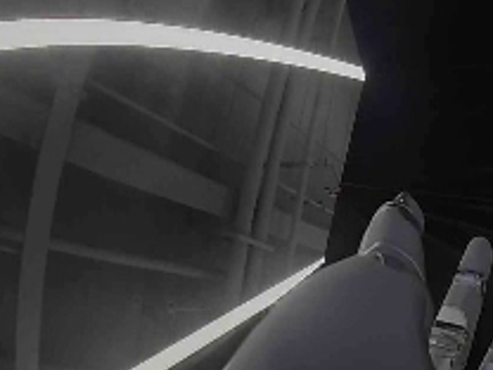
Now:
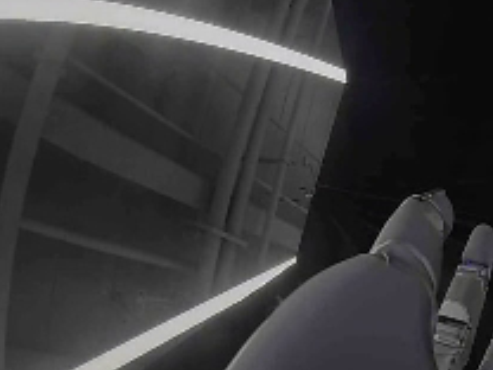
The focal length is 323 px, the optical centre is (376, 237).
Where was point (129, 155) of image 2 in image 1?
[152, 170]
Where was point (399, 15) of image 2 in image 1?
[414, 6]
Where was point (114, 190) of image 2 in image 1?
[140, 206]
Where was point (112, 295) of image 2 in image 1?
[143, 308]
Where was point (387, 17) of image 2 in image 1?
[402, 9]
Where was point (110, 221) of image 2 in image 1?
[137, 236]
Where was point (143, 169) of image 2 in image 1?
[167, 183]
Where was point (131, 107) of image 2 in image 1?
[152, 123]
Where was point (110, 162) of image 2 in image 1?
[134, 178]
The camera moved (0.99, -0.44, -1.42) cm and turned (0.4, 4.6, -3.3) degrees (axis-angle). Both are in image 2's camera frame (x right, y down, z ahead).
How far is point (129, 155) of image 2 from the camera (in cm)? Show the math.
Same point in image 1: (152, 170)
Lens distortion: too large to triangulate
Estimated depth ~ 159.1 cm
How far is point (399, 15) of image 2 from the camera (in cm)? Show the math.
Same point in image 1: (414, 6)
Lens distortion: too large to triangulate
Estimated depth ~ 141.2 cm
